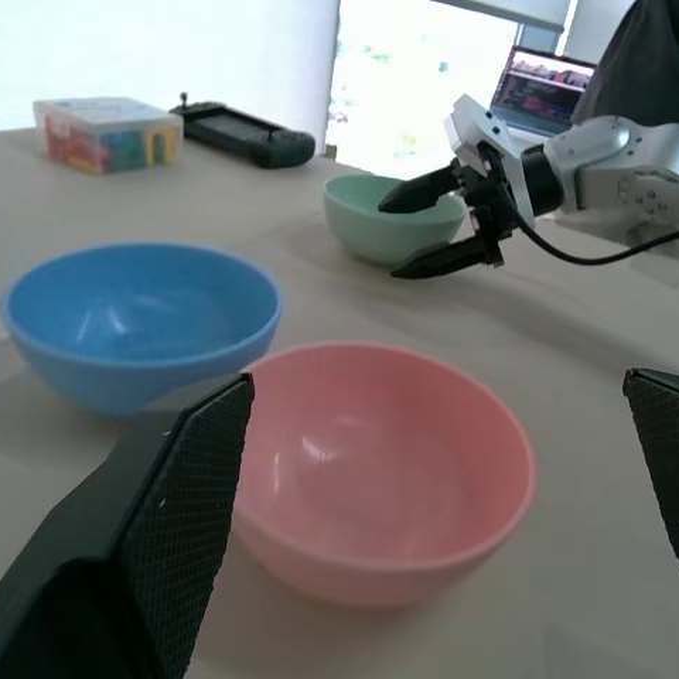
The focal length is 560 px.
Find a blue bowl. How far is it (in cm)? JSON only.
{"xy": [120, 324], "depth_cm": 33.3}
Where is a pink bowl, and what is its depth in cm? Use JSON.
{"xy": [388, 474], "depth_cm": 27.6}
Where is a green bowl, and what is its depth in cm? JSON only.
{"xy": [379, 236], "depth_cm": 47.5}
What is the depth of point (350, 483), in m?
0.270
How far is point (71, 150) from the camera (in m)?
0.598
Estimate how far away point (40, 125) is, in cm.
60.8
